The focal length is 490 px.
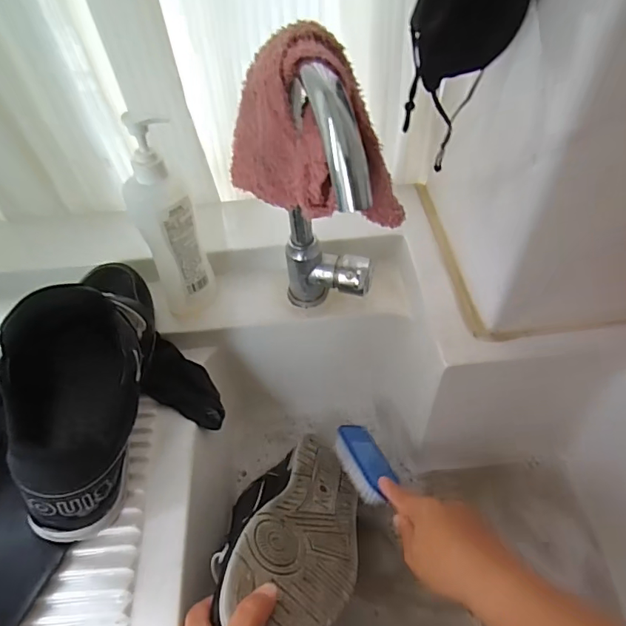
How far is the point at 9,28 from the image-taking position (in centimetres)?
45.0

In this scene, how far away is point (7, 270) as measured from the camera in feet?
2.35

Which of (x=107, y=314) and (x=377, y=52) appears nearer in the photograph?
(x=107, y=314)

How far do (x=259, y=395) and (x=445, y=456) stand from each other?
27.9 centimetres

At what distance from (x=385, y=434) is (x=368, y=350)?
0.385 feet

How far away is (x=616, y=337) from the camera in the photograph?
0.58m

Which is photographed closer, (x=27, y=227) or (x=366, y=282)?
(x=366, y=282)

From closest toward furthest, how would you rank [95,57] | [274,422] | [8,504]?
[8,504]
[95,57]
[274,422]

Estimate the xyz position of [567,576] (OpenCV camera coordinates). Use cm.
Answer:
(28.2, 29.2, 54.0)

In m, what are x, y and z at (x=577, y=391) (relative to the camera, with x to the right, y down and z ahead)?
(0.330, 0.097, 0.608)

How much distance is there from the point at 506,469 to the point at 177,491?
40.9 cm

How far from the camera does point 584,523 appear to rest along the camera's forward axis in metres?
0.57

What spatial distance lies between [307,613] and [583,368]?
0.44 m

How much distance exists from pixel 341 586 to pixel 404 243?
0.38 m

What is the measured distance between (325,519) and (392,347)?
224mm

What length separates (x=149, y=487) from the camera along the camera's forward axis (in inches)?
18.58

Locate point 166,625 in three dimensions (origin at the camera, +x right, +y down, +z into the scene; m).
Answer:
(-0.118, 0.253, 0.394)

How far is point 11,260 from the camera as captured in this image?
710 mm

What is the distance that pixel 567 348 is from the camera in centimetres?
62.0

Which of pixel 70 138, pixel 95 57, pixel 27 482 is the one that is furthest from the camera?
pixel 70 138

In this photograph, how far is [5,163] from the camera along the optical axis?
1.937 ft

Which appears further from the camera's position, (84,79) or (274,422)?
(274,422)

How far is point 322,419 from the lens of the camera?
0.68 metres
